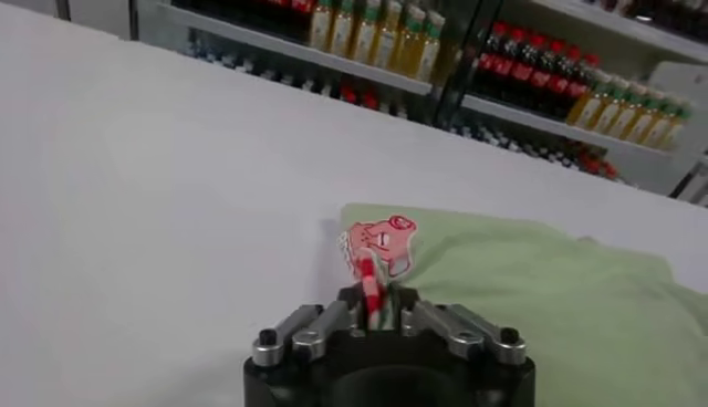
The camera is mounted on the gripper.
[INFO] range to pixel (19, 100): 31.5 centimeters
[INFO] which farther pixel (554, 122) or pixel (501, 269): pixel (554, 122)
[INFO] which farther pixel (298, 197) or pixel (483, 200): pixel (483, 200)
